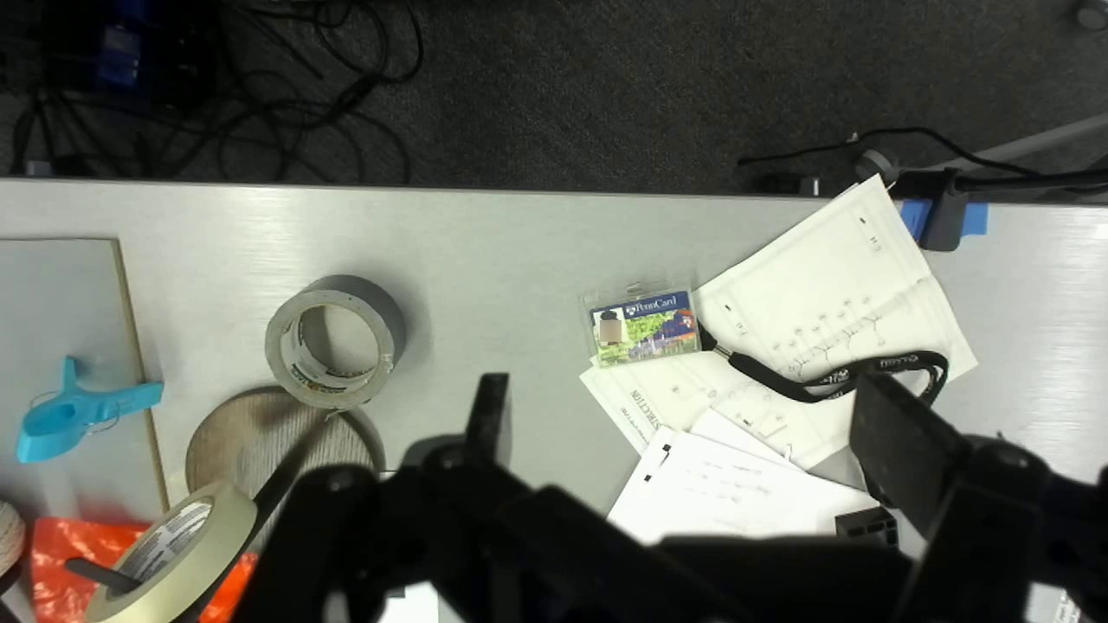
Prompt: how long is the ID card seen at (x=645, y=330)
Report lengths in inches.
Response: 3.5 inches

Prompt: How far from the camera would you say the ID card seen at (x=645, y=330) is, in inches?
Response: 21.6 inches

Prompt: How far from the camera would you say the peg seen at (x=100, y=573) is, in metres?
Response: 0.380 metres

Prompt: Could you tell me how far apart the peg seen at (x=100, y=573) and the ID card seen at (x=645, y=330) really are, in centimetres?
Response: 41.3 centimetres

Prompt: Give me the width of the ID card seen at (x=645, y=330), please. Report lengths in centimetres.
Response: 5.5 centimetres

